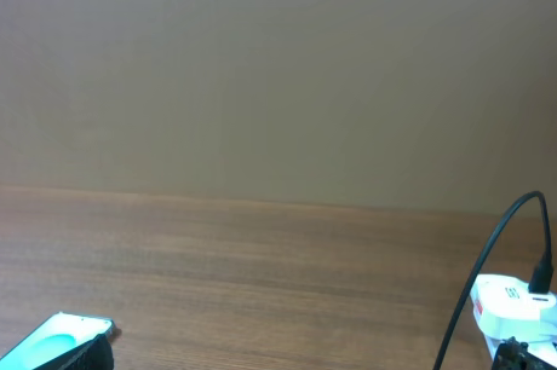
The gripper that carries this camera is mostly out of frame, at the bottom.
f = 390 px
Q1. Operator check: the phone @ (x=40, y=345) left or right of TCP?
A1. left

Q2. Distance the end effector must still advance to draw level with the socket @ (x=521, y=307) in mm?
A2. 193

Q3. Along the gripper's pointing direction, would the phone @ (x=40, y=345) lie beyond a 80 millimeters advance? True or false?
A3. true

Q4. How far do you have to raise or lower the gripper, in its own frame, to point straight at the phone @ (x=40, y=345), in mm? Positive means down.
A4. 178

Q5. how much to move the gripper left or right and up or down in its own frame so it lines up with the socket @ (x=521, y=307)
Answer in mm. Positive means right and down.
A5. 180, 132

